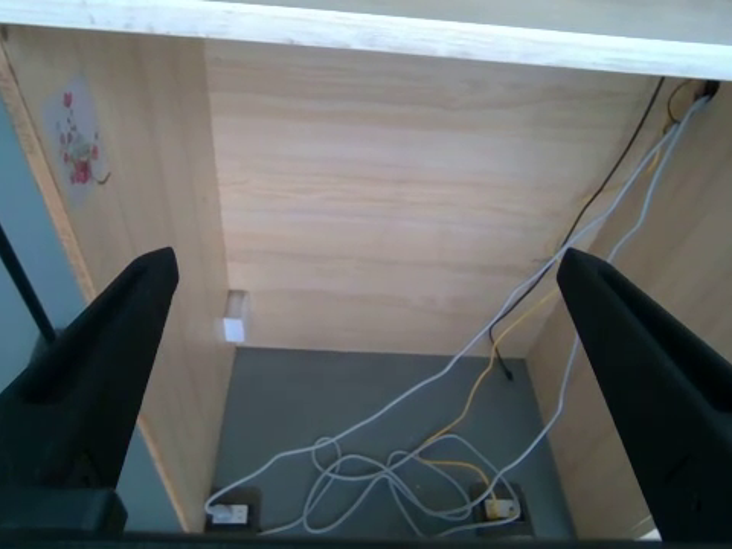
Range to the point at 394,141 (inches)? about 34.7 inches
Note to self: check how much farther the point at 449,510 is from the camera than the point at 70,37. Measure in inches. about 30.1 inches
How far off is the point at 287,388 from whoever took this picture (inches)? about 47.7 inches
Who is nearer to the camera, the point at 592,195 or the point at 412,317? the point at 592,195
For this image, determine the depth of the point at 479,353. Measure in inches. about 52.2 inches
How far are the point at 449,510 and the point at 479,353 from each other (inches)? about 15.8 inches
